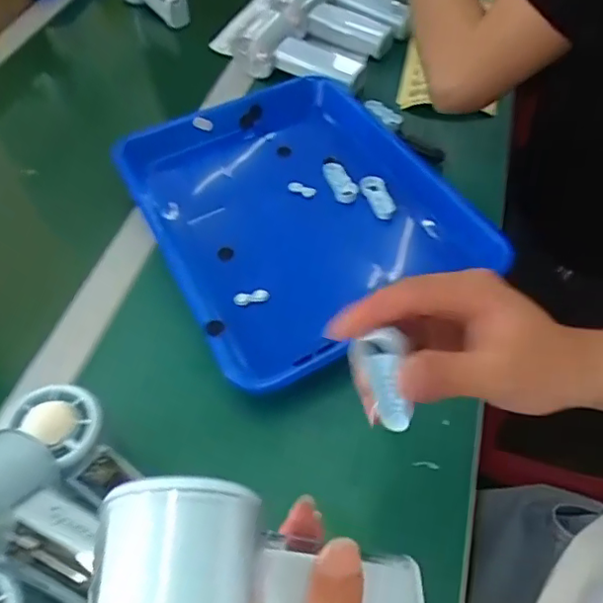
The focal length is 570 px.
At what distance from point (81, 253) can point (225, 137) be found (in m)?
0.584

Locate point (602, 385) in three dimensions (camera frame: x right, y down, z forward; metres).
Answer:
(0.144, 0.040, 0.271)

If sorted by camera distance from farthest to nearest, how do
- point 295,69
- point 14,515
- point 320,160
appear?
point 295,69, point 320,160, point 14,515

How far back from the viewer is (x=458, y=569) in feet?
1.404

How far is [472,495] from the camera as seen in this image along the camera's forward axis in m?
0.425

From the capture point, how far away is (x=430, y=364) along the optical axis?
0.809 ft

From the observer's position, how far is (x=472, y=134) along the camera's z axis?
0.609 m

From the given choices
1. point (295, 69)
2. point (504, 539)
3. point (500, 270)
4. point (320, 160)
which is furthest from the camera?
point (295, 69)

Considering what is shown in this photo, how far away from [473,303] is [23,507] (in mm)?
246

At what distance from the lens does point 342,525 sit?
0.445 metres

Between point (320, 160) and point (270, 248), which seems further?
point (320, 160)

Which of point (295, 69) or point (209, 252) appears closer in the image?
point (209, 252)

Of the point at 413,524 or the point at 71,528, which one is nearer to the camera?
the point at 71,528

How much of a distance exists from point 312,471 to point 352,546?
22.9 centimetres

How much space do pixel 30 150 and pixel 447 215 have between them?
73.4 cm

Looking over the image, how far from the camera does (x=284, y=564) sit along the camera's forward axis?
8.84 inches

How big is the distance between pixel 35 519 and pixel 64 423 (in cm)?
6.6

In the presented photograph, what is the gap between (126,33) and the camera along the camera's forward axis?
102.1 cm

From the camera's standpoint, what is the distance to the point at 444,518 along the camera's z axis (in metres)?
0.431

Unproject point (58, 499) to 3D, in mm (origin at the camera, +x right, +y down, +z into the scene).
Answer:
(-130, 106, 308)

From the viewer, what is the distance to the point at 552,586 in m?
0.380

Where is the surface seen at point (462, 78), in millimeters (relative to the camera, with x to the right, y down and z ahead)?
(133, -185, 470)

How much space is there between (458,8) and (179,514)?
361 mm
